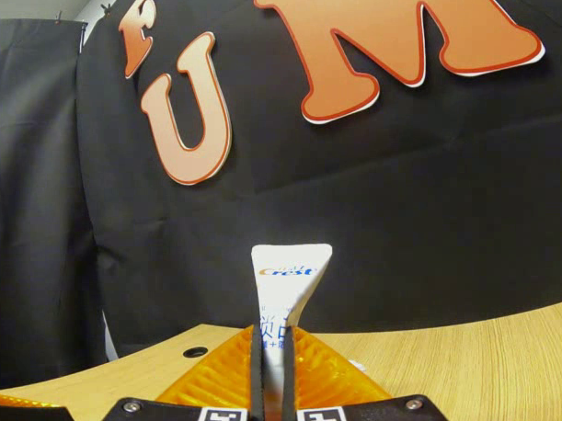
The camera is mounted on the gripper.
camera-to-surface at <154, 358> distance:
47 centimetres.
closest between the surface at <190, 267> and the surface at <408, 136>:
The surface at <408, 136>.
nearest pick (the surface at <162, 68>, the surface at <317, 208>):
The surface at <317, 208>.
the surface at <86, 220> depth estimate:
70 centimetres.
the surface at <67, 390> camera distance:
32 centimetres.
true distance the surface at <86, 220> to the surface at <67, 390>:
53 centimetres.
the surface at <162, 68> distance from the surface at <408, 136>:
54 centimetres.
